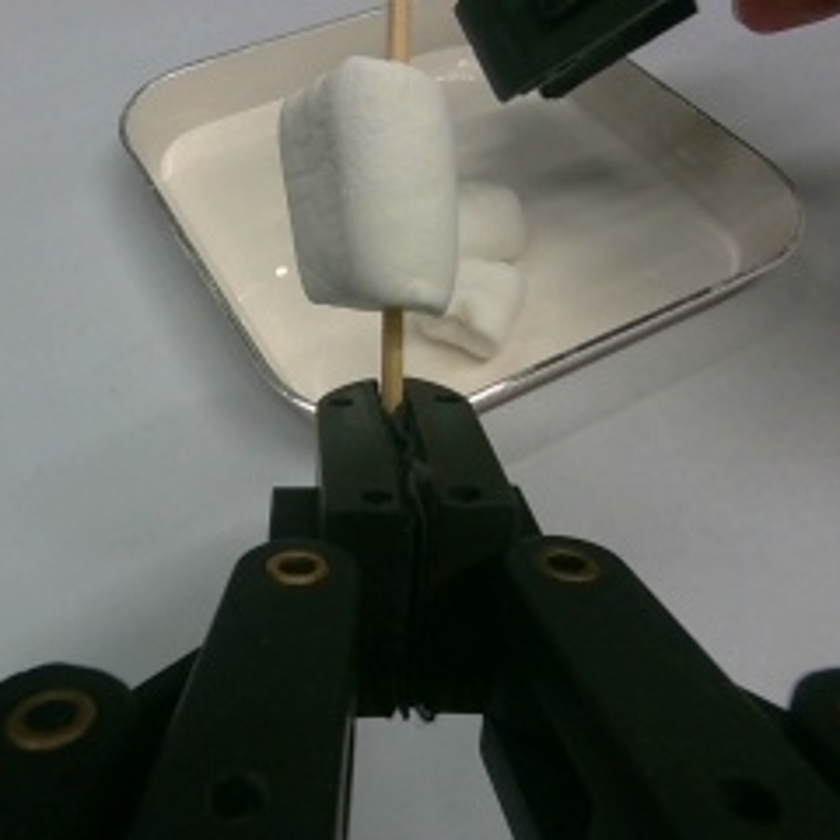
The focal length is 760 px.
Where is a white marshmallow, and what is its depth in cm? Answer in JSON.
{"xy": [362, 124], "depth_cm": 9.2}
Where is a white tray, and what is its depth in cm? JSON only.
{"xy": [663, 208], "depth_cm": 22.0}
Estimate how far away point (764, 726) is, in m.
0.051
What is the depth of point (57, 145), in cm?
24.8
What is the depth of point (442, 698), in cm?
8.0
